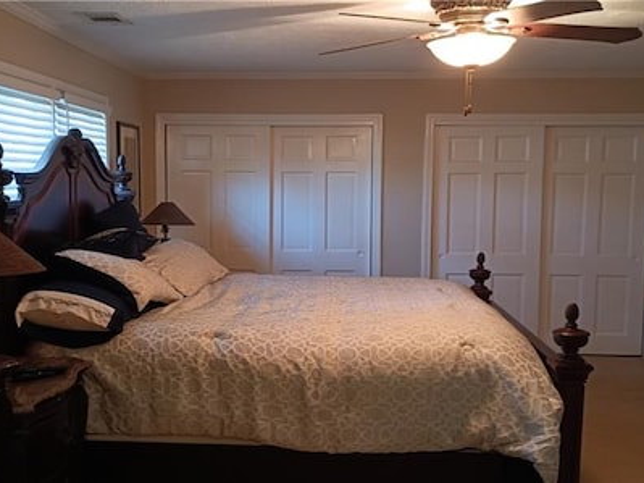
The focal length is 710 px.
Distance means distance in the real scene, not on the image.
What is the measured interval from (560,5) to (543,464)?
1616 mm

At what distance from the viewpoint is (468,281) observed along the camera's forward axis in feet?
19.2

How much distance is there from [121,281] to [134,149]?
258 cm

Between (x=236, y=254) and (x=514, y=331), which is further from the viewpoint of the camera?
(x=236, y=254)

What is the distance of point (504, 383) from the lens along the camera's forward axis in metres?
2.66

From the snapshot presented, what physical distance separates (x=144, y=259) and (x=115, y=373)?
3.20ft

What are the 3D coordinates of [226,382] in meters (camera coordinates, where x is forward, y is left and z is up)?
(2.67, 0.36, -0.53)

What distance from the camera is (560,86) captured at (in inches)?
222

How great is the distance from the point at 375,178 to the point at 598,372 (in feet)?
7.25

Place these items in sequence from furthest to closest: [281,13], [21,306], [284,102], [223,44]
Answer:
[284,102] > [223,44] > [281,13] > [21,306]

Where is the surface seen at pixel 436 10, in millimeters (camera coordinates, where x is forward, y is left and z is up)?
(2756, -435, 882)

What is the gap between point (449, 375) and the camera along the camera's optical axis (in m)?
2.67

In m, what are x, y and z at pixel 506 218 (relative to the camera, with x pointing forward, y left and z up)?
(5.76, -1.45, 0.18)

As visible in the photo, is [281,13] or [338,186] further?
[338,186]

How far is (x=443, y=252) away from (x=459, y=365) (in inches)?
124

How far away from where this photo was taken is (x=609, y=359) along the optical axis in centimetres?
584

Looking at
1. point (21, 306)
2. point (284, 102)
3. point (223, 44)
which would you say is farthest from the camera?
point (284, 102)

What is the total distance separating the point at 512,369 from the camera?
2.68 metres

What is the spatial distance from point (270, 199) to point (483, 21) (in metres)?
3.19

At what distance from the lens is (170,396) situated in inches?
106

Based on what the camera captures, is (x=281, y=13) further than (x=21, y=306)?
Yes

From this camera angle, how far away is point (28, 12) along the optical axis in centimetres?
326

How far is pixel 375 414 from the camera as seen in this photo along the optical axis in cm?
268
